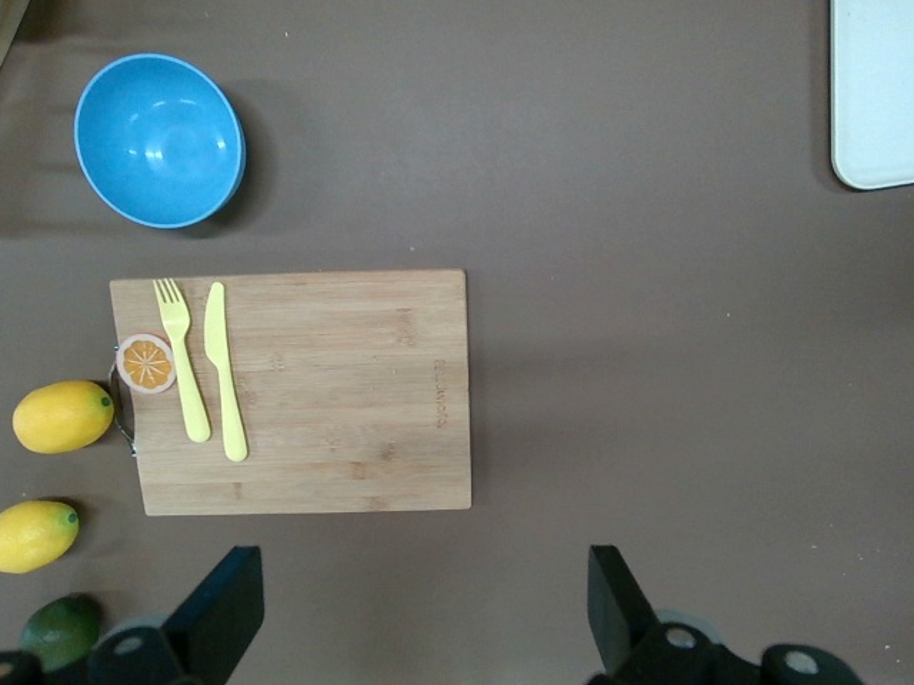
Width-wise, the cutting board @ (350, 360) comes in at 13 inches.
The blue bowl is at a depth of 19 inches.
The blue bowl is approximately 5 inches in width.
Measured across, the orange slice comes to 2 inches.
